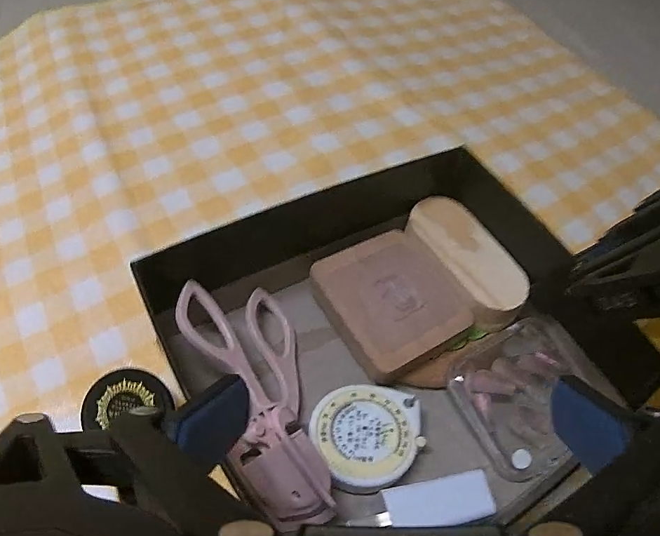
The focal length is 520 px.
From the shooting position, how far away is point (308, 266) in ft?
0.98

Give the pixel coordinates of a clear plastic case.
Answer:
(515, 380)

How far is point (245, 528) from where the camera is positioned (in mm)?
65

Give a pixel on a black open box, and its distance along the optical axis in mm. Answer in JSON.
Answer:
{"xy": [290, 212], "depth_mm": 262}

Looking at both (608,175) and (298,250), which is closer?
(298,250)

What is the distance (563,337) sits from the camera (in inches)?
10.65

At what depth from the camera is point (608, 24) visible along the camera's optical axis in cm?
58.6

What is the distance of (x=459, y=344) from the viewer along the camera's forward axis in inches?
10.92

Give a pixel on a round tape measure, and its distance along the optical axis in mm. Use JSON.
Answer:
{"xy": [367, 440], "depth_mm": 236}

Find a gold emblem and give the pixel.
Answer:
(125, 401)

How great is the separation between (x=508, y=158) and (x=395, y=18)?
23.5cm

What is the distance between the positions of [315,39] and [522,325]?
34.3 centimetres

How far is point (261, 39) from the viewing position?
0.47 metres

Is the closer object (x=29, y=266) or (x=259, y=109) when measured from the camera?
(x=29, y=266)

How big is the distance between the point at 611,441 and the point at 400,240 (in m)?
0.21

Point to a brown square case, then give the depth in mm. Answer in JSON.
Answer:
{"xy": [395, 303], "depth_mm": 274}

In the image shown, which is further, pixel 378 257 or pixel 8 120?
pixel 8 120

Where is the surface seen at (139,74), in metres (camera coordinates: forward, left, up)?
(0.422, 0.173, 0.168)

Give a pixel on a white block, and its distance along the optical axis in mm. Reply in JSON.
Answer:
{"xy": [441, 499], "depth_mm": 201}

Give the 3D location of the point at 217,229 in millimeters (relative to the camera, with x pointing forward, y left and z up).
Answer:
(242, 53, 18)

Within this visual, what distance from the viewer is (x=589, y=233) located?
35.9 centimetres

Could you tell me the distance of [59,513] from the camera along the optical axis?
0.06m

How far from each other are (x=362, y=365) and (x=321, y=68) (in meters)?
0.29
